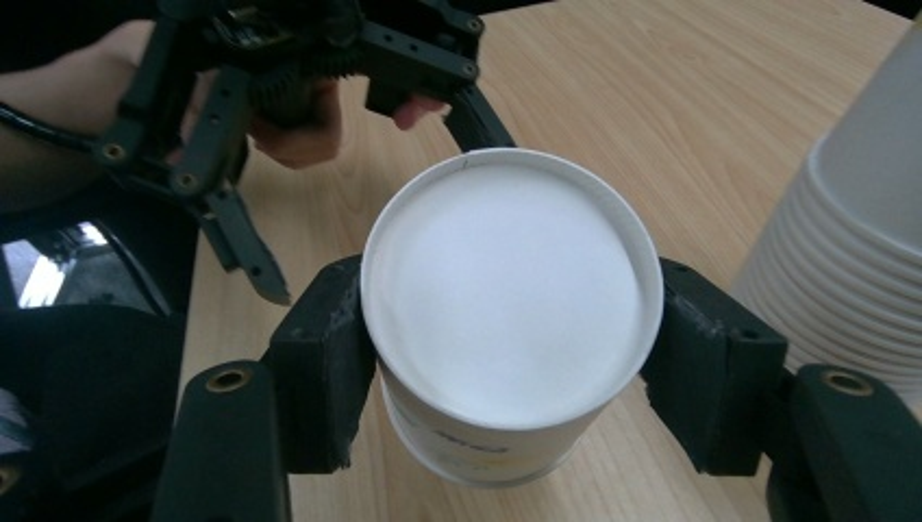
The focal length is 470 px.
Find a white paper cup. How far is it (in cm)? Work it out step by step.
Location: (514, 277)
Edge pixels: (383, 212), (605, 401)
Size in the image = √((605 - 383)² + (401 - 212)²) = 292 px
Actual size ≈ 5.1 cm
Depth = focal length · actual size / size in the image = 470 · 5.1 / 292 = 8.2 cm
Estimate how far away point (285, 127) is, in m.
0.222
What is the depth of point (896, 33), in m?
0.396
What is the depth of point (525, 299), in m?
0.084
